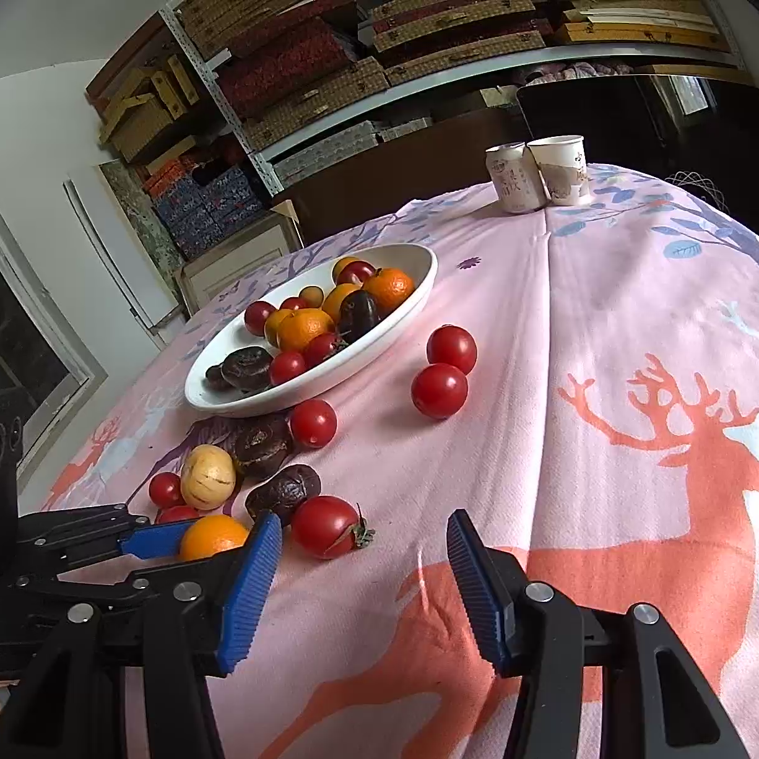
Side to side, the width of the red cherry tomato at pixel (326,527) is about 32 mm.
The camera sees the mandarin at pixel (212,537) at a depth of 163 mm.
